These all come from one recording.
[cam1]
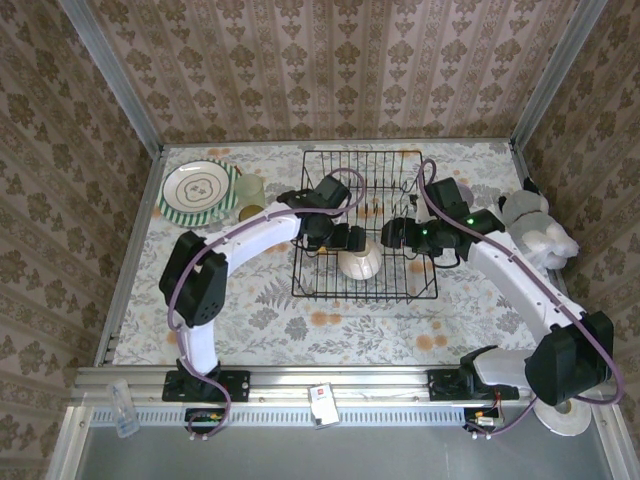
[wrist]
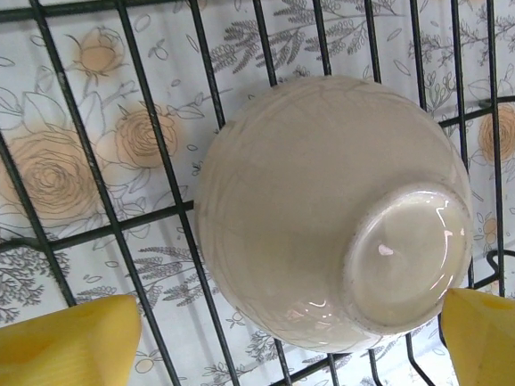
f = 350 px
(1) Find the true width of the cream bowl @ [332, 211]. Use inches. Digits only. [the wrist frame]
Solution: 3.8
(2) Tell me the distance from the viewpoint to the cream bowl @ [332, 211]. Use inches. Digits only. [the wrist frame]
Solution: 3.9
